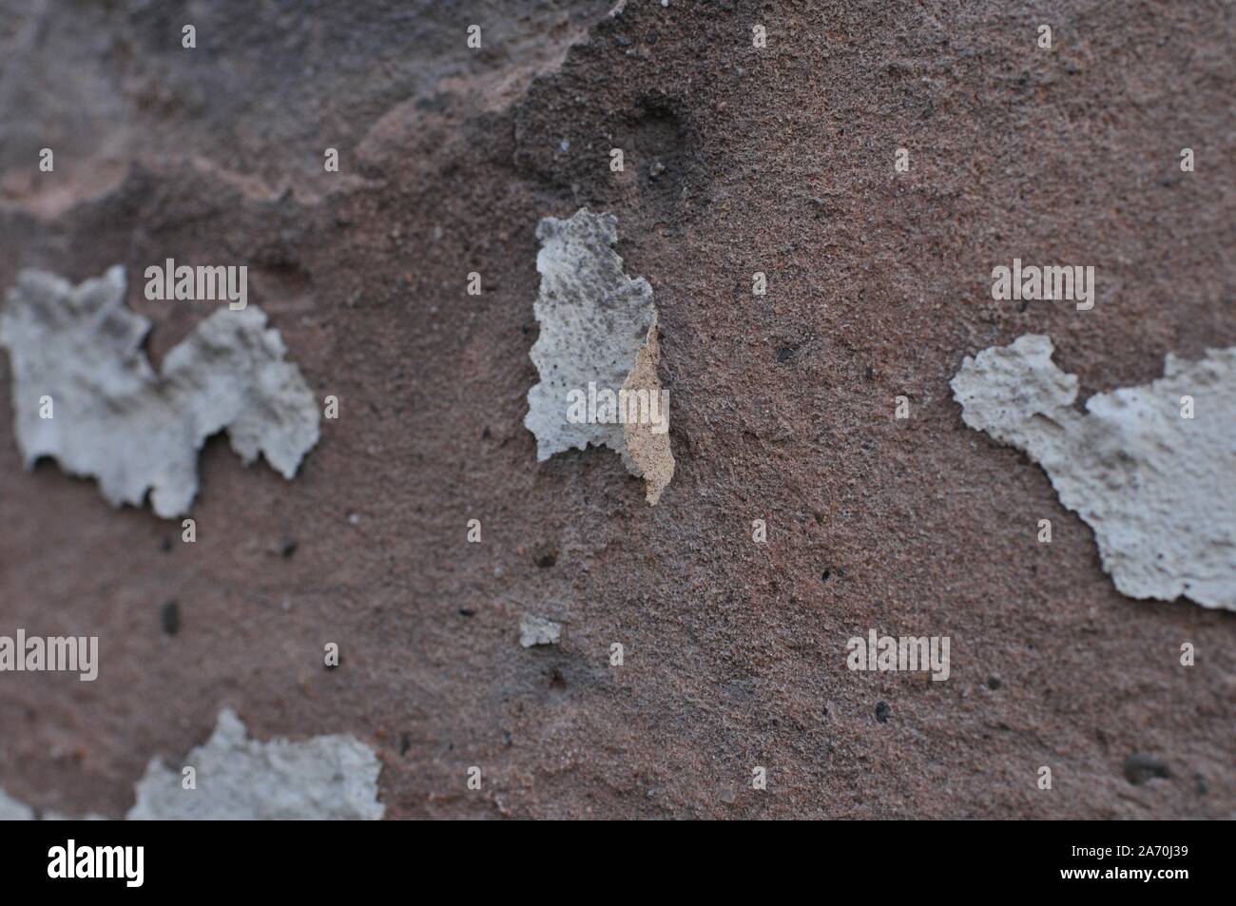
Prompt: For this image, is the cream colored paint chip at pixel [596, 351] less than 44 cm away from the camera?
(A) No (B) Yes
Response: (B) Yes

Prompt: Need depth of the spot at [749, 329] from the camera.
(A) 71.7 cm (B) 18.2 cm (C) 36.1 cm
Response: (B) 18.2 cm

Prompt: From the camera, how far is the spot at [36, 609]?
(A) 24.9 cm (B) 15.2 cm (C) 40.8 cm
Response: (A) 24.9 cm

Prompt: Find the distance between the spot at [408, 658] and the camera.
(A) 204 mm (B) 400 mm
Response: (A) 204 mm

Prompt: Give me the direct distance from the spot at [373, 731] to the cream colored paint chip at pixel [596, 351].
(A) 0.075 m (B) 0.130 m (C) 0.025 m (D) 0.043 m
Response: (A) 0.075 m

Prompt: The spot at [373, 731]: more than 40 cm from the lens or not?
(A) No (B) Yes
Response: (A) No

